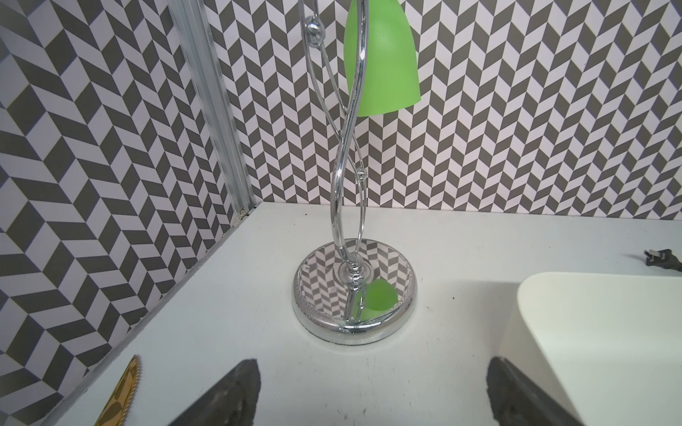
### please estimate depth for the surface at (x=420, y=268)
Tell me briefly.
The surface at (x=420, y=268) lies at roughly 319 mm from the camera.

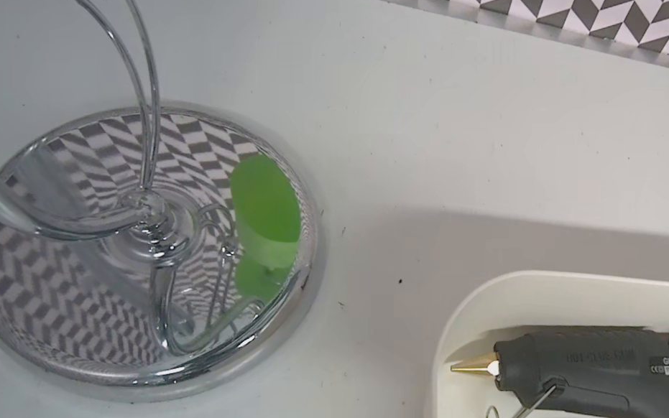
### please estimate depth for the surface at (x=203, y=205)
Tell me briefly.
The surface at (x=203, y=205) lies at roughly 295 mm from the camera.

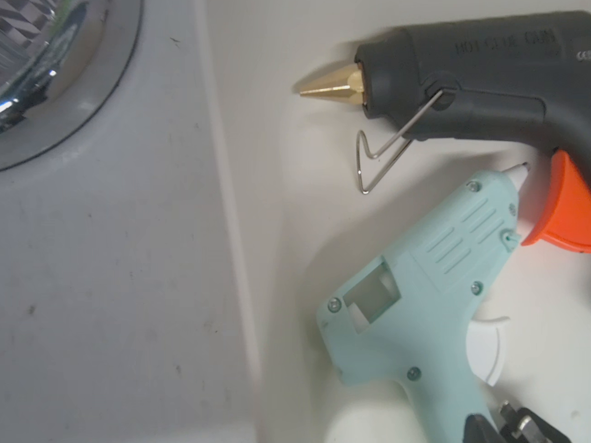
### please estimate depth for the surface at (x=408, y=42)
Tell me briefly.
The surface at (x=408, y=42) lies at roughly 118 mm from the camera.

